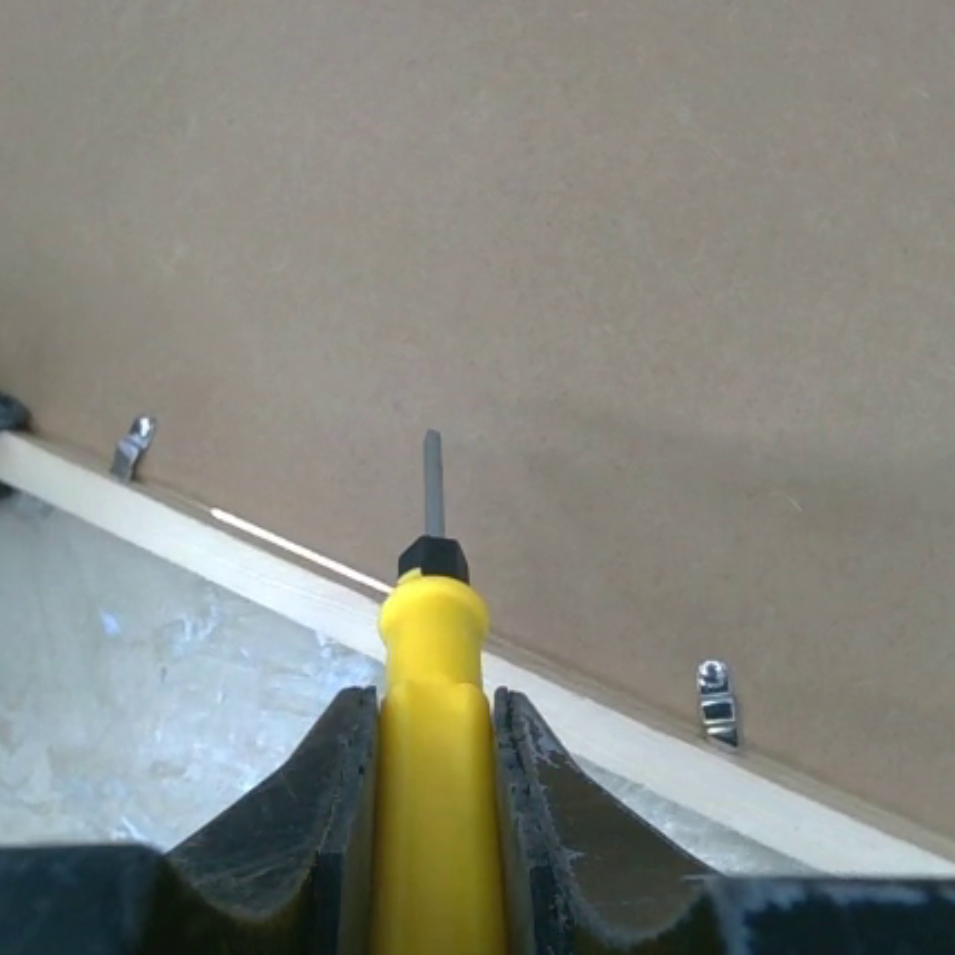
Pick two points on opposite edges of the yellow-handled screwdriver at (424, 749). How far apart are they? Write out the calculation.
Real size ≈ 1.4 cm
Opposite edges: (379, 749), (493, 749)
Size in the image = 493 − 379 = 114 px
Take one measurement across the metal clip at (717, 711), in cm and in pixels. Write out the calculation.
Real size ≈ 2.0 cm
Opposite edges: (717, 662), (717, 740)
Size in the image = 740 − 662 = 78 px
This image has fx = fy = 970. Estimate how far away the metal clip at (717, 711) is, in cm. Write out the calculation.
Depth = focal length × real size / size in the image = 970 × 2.0 / 78 = 24.9 cm
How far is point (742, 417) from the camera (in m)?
0.237
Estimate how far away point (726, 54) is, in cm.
23.1
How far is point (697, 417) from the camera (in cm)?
24.0
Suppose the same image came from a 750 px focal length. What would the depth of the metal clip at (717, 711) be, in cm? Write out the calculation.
Depth = focal length × real size / size in the image = 750 × 2.0 / 78 = 19.2 cm
